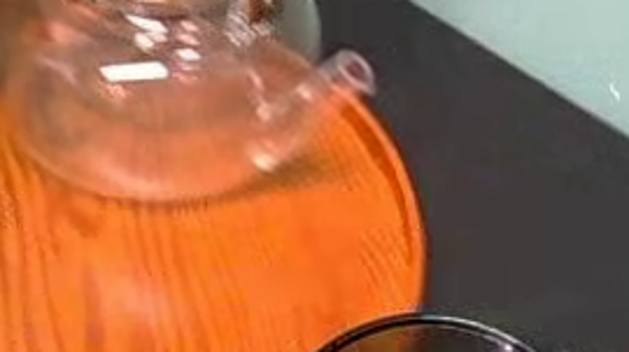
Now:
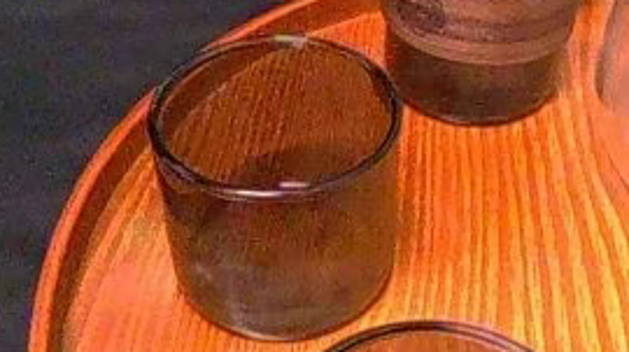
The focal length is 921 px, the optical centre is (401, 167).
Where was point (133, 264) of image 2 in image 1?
out of view
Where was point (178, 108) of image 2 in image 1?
out of view
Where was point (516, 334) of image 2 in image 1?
out of view
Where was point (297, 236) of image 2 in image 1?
out of view
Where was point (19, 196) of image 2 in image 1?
out of view
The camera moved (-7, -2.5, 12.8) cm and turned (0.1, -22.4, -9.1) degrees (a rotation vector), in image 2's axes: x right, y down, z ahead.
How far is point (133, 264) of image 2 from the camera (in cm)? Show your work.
In image 1: out of view, so can't triangulate
Depth by eye ≈ 28.1 cm
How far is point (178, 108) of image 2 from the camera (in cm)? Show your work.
In image 1: out of view, so can't triangulate
Depth by eye ≈ 26.1 cm
